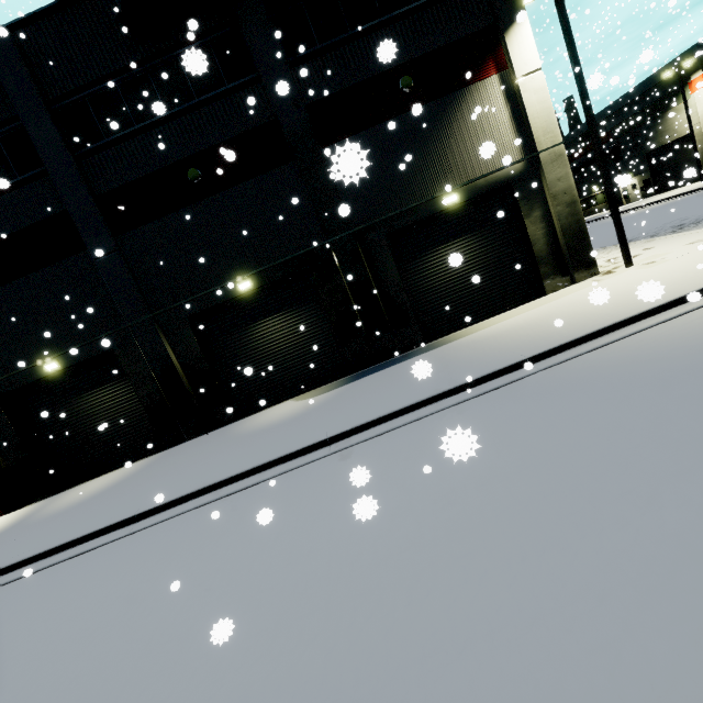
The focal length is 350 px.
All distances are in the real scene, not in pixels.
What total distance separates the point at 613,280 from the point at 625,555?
36.4ft

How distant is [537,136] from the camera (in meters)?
12.3

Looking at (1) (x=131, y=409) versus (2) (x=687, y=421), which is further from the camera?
(1) (x=131, y=409)

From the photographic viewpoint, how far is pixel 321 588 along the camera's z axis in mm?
4324

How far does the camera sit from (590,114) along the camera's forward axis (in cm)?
1153

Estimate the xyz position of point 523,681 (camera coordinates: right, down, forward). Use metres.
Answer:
(1.30, 2.50, 2.67)

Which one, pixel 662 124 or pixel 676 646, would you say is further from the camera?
pixel 662 124

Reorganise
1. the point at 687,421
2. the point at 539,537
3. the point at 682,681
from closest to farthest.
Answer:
the point at 682,681 < the point at 539,537 < the point at 687,421

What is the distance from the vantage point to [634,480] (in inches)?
158

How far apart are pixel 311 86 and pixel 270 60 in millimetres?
1475

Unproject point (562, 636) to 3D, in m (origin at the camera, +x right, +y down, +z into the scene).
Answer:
(1.71, 2.30, 2.84)

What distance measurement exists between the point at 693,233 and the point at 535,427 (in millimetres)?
13936

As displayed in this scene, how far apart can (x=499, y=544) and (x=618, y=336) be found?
619 centimetres

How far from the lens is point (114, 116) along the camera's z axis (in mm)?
12133

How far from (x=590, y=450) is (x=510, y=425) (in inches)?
58.0

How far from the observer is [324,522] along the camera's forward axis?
5586 mm

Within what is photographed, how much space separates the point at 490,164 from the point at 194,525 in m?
14.2

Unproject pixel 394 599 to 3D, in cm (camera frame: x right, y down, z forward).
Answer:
(47, 266, 377)

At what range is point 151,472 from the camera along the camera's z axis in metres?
11.4

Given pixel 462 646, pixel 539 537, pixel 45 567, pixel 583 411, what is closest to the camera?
pixel 462 646

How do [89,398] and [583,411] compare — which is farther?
[89,398]

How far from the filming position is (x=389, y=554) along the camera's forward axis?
4.43 meters

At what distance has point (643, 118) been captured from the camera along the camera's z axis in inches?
1425
